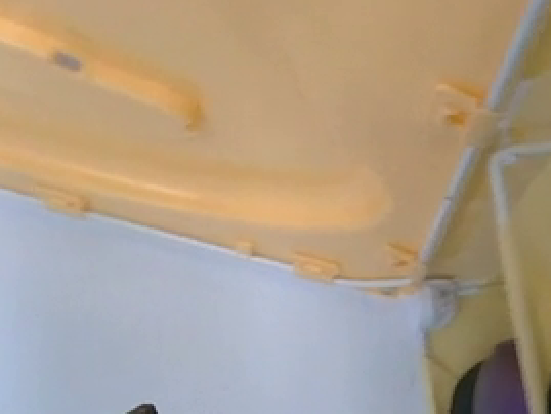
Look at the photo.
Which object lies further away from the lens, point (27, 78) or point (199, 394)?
point (199, 394)
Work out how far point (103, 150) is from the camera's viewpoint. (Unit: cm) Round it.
37
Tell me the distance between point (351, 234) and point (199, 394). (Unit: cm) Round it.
11
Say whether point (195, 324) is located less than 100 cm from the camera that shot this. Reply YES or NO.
YES.
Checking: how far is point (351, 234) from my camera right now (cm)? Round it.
34
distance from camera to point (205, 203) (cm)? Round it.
38
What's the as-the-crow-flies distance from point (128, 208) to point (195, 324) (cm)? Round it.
6
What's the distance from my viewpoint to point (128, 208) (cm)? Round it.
40
